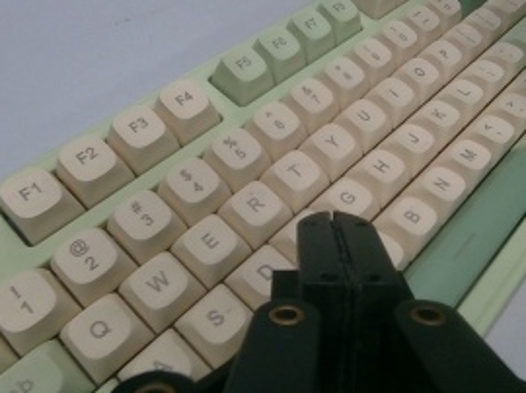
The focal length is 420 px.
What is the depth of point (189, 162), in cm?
13.5
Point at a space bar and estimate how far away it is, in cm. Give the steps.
Position in the image: (449, 267)
Edges: (461, 209), (501, 243)
Span in the image = √((501 - 461)² + (243 - 209)²) = 52 px
Actual span ≈ 1.7 cm
Depth = focal length × actual span / span in the image = 420 × 1.7 / 52 = 13.7 cm
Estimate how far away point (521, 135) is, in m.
0.17
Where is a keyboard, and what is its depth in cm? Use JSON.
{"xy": [412, 111], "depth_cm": 16.8}
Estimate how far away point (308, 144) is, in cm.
14.9
